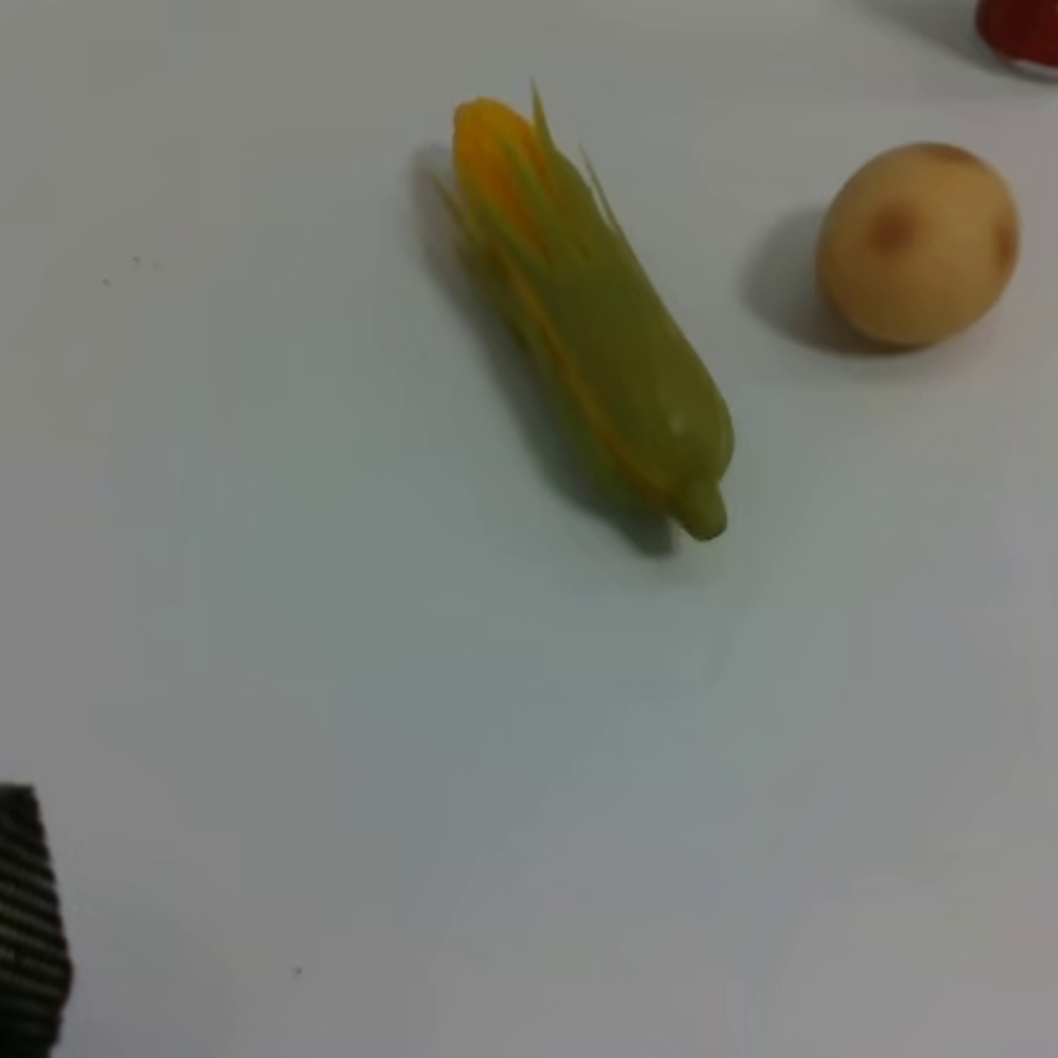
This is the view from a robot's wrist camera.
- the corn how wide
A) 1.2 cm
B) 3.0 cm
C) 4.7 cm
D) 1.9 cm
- C
